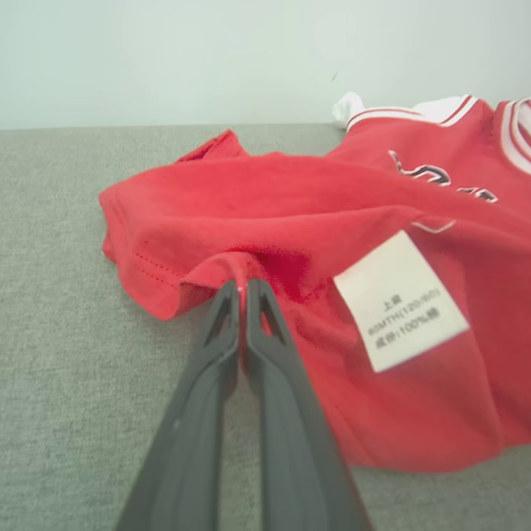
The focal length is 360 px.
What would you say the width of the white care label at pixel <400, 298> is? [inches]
Just about 1.0 inches.
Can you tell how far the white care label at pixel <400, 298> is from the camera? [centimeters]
It's about 10.1 centimeters away.
